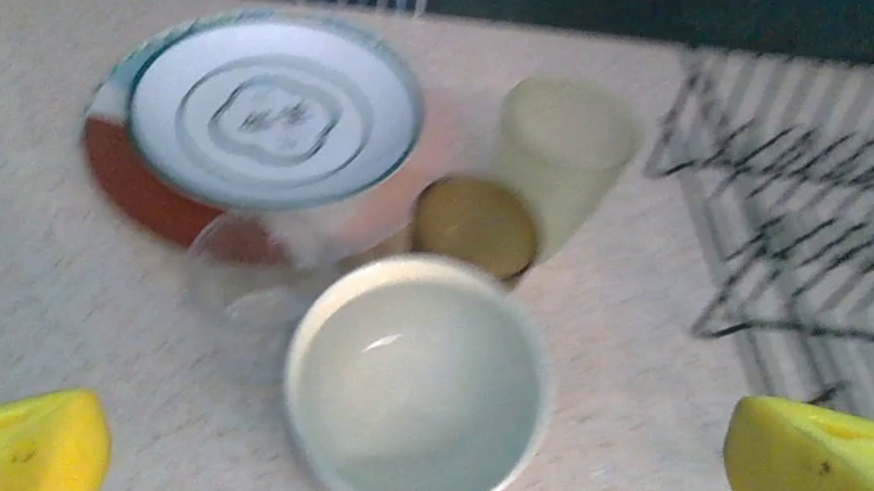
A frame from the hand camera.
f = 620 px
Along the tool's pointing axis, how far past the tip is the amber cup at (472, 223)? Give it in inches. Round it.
Roughly 9 in.
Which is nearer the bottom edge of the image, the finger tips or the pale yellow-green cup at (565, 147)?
The finger tips are nearer the bottom of the image than the pale yellow-green cup at (565, 147).
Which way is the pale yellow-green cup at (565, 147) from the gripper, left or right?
Pretty sure it's right.
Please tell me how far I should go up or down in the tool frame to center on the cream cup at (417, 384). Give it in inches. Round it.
You'd move 6 in down.
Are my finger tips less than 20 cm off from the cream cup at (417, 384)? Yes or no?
no
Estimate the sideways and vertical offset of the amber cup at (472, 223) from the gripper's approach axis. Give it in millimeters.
The gripper should go 31 mm right and 92 mm down.
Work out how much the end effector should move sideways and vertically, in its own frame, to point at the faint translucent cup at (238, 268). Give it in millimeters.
Shift 103 mm left and 127 mm down.
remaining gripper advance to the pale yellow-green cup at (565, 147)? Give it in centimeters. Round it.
27 cm or so.
